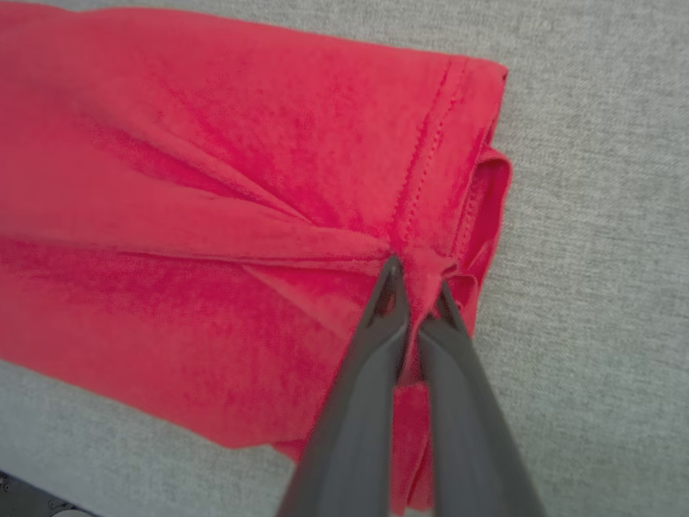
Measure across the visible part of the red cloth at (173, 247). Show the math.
Physical size ≈ 13.0 cm
Edges: (147, 411), (210, 17)
Size in the image = √((210 − 147)² + (411 − 17)²) = 399 px
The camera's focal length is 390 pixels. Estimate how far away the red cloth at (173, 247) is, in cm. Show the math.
Distance from the camera = focal length × physical size ÷ size in the image = 390 × 13.0 ÷ 399 = 12.7 cm
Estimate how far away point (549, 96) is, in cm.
11.9
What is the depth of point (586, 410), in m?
0.11
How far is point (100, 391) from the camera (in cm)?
12.9
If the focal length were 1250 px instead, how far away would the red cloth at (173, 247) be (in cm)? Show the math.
Distance from the camera = focal length × physical size ÷ size in the image = 1250 × 13.0 ÷ 399 = 40.7 cm
